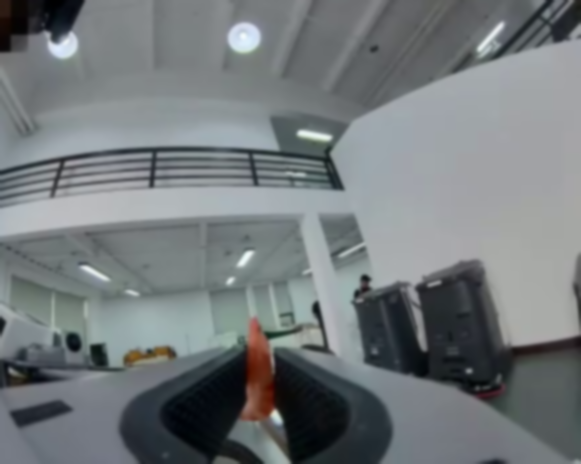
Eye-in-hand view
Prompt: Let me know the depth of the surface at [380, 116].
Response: 8.7 feet

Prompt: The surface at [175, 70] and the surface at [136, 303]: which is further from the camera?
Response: the surface at [136, 303]

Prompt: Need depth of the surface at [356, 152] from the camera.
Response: 10.4 feet

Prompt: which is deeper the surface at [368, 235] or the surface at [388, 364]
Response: the surface at [368, 235]

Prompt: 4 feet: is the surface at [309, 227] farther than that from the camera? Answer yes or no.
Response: yes

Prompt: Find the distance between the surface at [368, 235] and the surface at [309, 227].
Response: 3.2 feet

